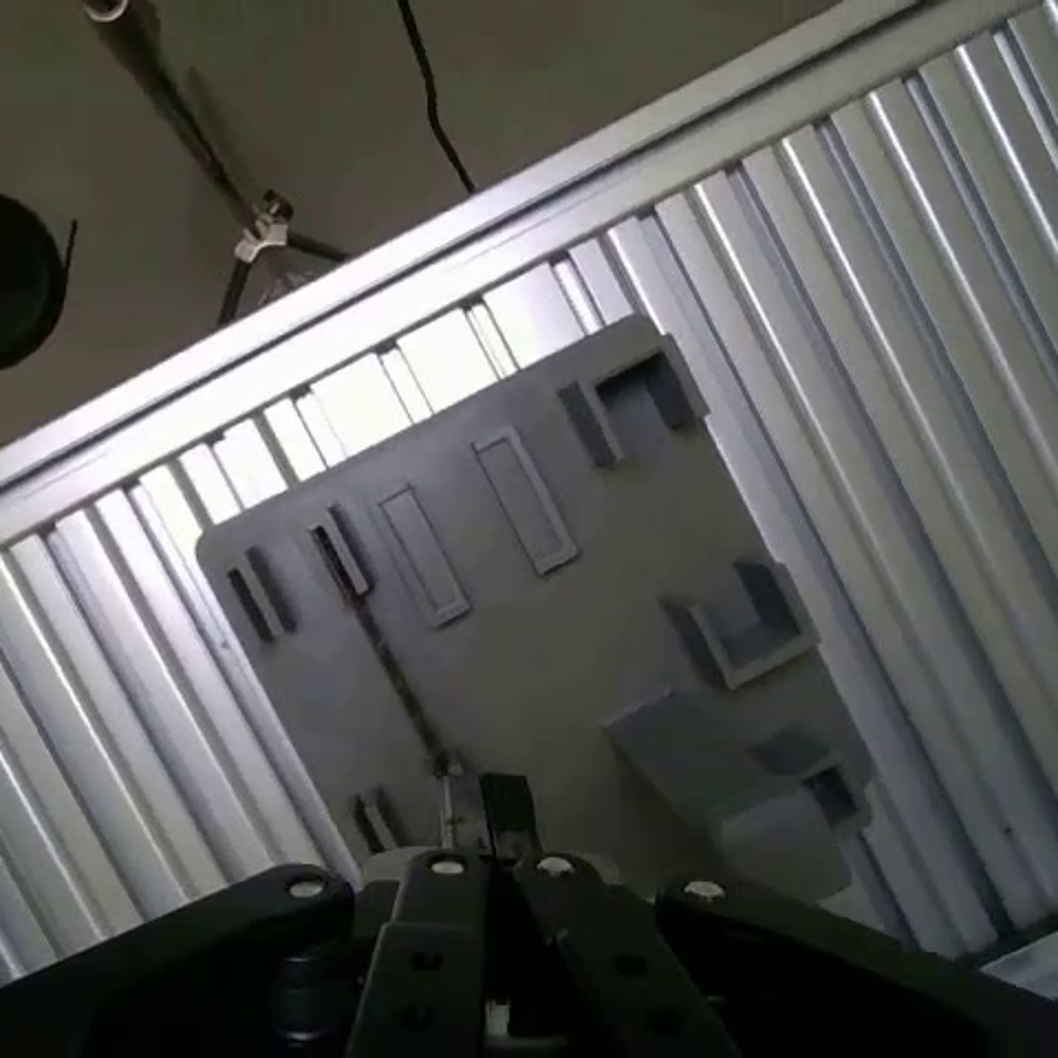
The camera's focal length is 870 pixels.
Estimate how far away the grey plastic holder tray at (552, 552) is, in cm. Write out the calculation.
Real size ≈ 19.8 cm
Edges: (331, 806), (787, 575)
Size in pixels = √((787 − 331)² + (806 − 575)²) = 511 px
Depth = focal length × real size ÷ size in pixels = 870 × 19.8 ÷ 511 = 33.7 cm
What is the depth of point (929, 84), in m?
0.347
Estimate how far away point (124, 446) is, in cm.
35.5
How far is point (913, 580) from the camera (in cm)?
35.5
